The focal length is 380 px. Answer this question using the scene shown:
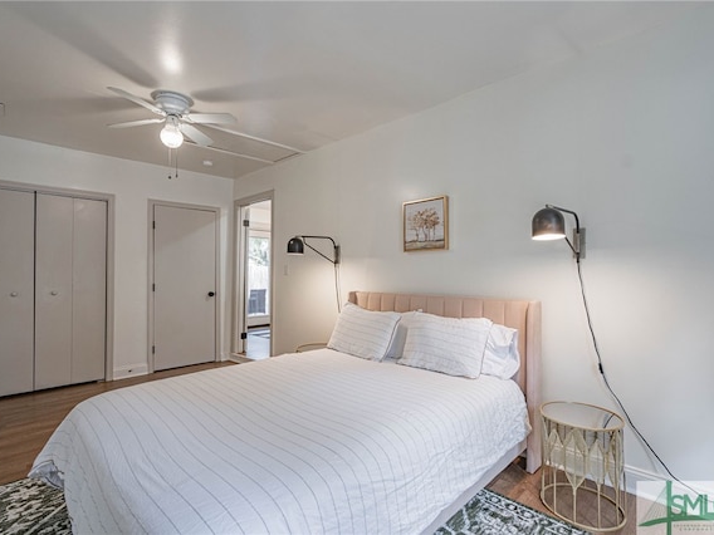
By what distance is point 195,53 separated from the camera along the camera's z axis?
2294 millimetres

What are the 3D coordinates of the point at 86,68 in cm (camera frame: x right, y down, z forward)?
(-171, -126, 245)

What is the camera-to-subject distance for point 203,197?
5.08 metres

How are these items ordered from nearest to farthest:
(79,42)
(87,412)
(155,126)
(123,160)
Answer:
1. (87,412)
2. (79,42)
3. (155,126)
4. (123,160)

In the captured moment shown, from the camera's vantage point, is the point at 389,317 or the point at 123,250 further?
the point at 123,250

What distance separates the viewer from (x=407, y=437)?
1.55 meters

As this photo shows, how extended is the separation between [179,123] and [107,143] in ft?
5.13

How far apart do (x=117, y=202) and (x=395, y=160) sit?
3269 mm

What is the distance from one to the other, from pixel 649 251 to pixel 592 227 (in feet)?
1.01

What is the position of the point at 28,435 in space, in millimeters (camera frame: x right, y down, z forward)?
(-2505, 1280, 2962)

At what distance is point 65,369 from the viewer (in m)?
4.16

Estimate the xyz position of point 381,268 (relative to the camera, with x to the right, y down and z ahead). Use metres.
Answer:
(0.22, 0.01, 3.42)

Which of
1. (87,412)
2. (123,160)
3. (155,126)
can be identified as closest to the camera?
(87,412)

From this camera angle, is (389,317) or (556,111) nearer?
(556,111)

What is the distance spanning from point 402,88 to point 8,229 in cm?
404

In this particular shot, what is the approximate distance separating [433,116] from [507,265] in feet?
4.40

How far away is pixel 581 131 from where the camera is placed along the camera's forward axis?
2.29m

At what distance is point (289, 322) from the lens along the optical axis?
14.1 feet

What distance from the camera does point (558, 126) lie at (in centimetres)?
238

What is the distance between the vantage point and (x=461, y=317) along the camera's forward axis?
8.87ft

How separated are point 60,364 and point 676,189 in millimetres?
5475

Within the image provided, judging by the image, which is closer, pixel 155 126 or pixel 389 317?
pixel 389 317

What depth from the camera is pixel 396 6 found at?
1.89 m
